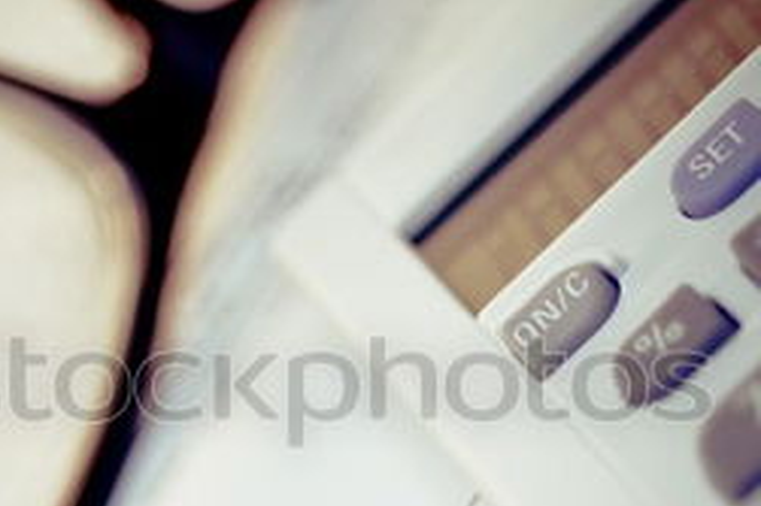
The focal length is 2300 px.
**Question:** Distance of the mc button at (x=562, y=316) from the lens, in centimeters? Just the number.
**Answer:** 18.3

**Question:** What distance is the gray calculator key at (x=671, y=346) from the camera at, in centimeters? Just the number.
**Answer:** 18.0

